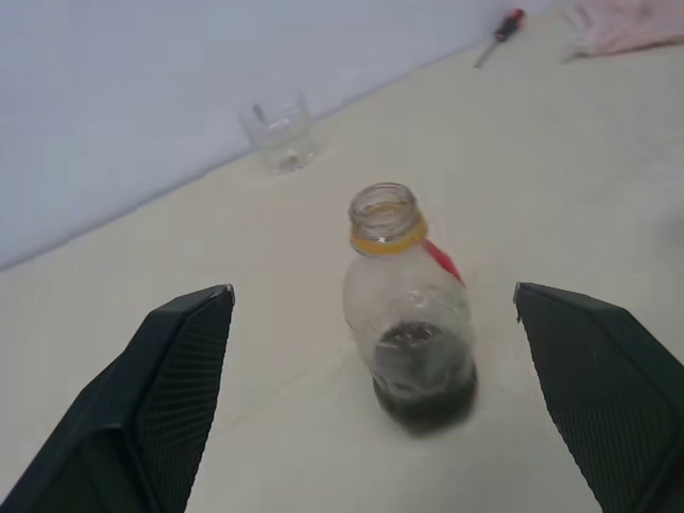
What distance is the little dark brown drink near (x=424, y=376) from the camera at (millimeters)? A rough figure will do.
It's 216 mm away.
is the surface at (x=494, y=417) behind the surface at (x=625, y=476) depth-wise
yes
From the camera, how far is the surface at (x=302, y=136) (millimeters)? A rough figure will do.
Approximately 530 mm.
What depth would a depth sensor at the camera report for the surface at (x=184, y=482) (millimeters)? A rough figure will do.
That's 72 mm.
